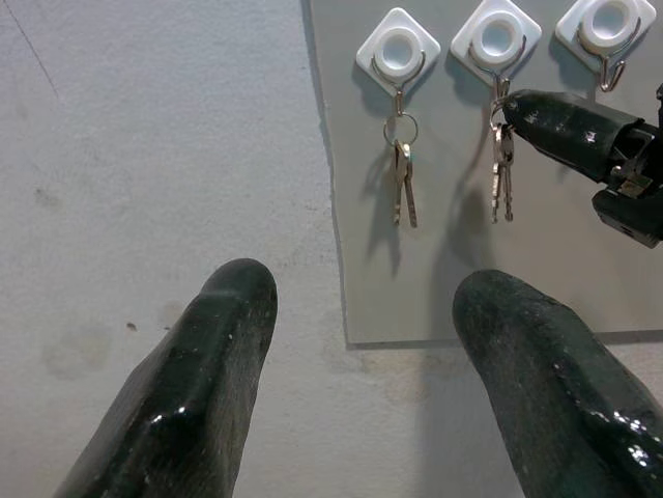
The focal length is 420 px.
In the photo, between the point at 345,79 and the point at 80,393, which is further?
the point at 80,393

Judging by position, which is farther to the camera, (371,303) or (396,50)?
(371,303)

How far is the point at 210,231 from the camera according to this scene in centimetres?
30.3

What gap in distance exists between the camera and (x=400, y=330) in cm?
30.9

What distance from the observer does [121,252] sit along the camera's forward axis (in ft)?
1.032

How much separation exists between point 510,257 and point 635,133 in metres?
0.128

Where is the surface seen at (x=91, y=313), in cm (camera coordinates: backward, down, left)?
(-33.3, 5.2, 19.4)

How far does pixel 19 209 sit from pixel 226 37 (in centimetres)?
20.2

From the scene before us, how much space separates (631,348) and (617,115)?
0.197 metres

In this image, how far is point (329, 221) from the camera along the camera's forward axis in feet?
0.955

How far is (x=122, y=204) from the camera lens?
11.96 inches

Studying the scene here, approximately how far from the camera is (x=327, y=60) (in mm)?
259

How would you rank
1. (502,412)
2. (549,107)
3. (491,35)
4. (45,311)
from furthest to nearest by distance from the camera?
1. (45,311)
2. (491,35)
3. (549,107)
4. (502,412)

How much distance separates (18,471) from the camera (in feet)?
1.264

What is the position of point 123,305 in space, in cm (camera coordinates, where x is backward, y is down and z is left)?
(-32.7, 4.5, 16.6)

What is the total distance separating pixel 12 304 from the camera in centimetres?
33.7

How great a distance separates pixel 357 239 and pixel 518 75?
0.141 m
